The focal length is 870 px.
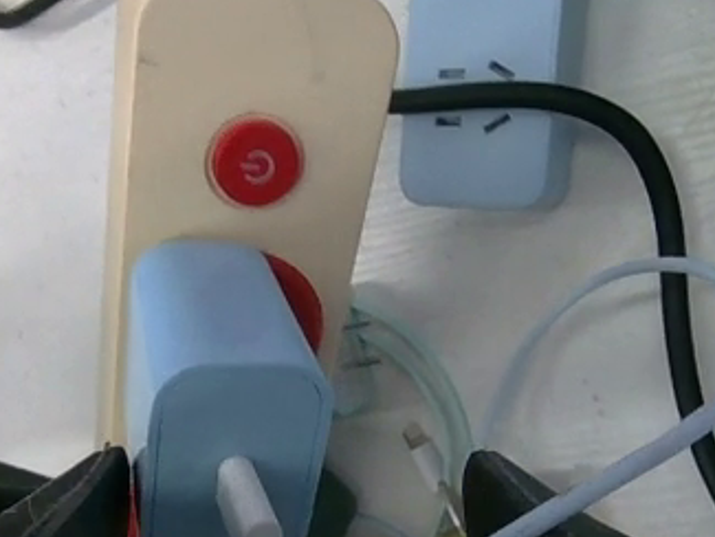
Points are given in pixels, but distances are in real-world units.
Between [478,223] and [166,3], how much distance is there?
0.155 m

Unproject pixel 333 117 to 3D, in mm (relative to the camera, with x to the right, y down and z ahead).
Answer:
(-4, -25, 151)

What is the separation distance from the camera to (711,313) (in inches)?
9.49

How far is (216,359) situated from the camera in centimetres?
12.1

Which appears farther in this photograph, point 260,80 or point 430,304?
point 430,304

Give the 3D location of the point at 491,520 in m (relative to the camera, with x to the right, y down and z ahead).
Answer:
(0.020, 0.037, 0.126)

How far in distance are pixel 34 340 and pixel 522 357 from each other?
225 millimetres

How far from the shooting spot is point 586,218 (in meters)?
0.257

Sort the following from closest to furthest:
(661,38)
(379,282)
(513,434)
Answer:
(661,38), (513,434), (379,282)

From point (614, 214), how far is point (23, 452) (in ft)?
0.925

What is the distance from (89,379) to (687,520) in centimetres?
24.1

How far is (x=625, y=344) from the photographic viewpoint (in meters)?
0.252

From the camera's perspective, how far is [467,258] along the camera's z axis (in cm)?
27.6

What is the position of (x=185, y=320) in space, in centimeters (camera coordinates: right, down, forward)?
(-2.6, 0.8, 12.9)

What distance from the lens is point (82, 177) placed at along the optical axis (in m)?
0.358

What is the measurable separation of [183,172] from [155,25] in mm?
24

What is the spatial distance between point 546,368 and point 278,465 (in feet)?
0.496

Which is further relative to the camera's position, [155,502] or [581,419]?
[581,419]

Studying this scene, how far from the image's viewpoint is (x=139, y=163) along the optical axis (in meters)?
0.145

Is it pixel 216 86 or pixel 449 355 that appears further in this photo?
pixel 449 355

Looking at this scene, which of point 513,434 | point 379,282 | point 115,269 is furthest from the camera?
point 379,282

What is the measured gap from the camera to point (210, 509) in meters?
0.129

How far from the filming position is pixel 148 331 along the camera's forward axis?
5.17 inches
